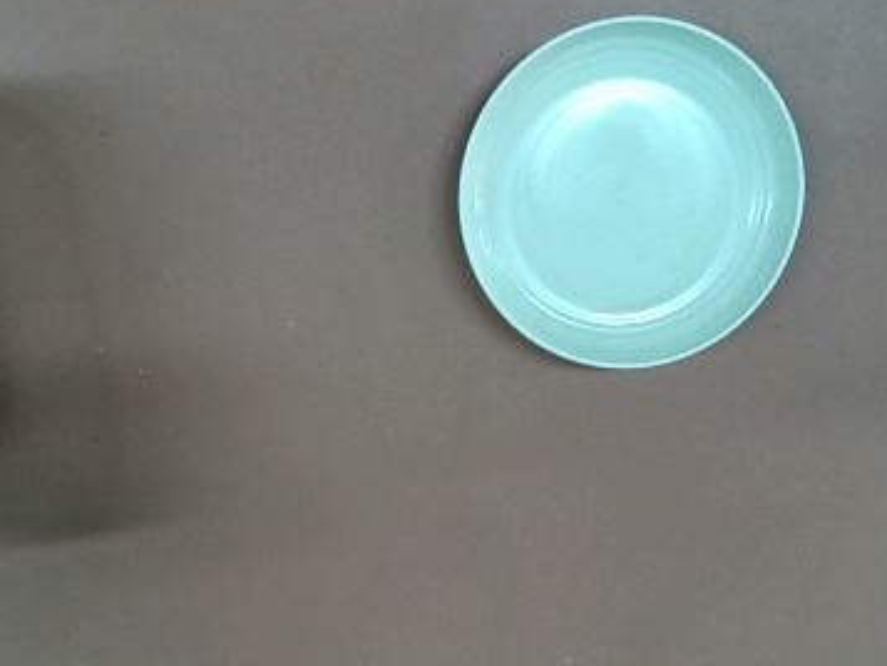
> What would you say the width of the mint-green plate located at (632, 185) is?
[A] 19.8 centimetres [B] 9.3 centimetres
A
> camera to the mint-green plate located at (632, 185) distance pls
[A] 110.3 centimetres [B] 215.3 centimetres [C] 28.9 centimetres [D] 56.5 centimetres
D
